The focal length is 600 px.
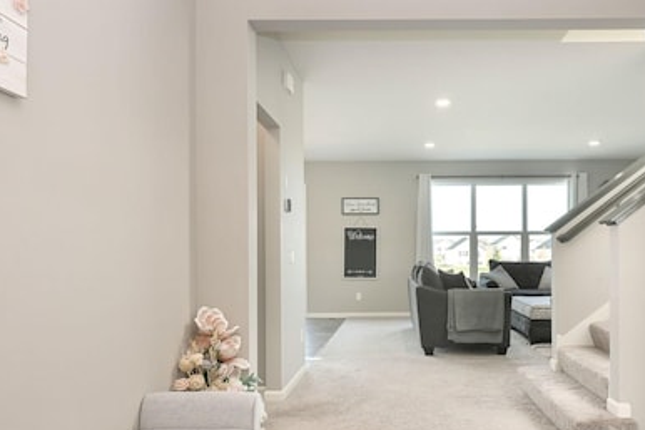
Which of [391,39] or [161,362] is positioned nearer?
[161,362]

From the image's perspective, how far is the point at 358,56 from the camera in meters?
4.91

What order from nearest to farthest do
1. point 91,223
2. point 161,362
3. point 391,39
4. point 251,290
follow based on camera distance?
point 91,223
point 161,362
point 251,290
point 391,39

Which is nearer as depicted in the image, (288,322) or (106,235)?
(106,235)

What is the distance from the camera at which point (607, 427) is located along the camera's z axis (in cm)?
287

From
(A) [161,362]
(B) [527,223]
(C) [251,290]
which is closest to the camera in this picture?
(A) [161,362]

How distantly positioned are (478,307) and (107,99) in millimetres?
4645

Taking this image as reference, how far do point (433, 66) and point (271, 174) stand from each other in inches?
67.6

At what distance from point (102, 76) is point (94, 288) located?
75 centimetres

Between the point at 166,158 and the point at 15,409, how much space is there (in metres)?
1.34

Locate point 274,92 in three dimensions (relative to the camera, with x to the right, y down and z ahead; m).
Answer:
(-0.33, -0.87, 4.46)

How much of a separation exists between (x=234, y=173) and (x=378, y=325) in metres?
5.97

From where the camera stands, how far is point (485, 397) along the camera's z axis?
421cm

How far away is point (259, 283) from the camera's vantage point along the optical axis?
4.54m

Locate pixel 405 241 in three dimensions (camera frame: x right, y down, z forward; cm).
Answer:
(141, 46, 996)

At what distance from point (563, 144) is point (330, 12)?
614 centimetres

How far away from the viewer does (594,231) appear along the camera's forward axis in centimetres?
449

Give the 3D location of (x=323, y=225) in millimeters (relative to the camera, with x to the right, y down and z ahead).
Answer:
(38, 183, 10188)

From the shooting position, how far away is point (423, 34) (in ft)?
13.7

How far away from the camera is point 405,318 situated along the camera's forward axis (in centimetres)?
957

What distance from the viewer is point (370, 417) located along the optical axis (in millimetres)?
3776

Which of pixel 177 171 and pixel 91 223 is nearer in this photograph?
pixel 91 223

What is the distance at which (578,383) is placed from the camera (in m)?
3.69
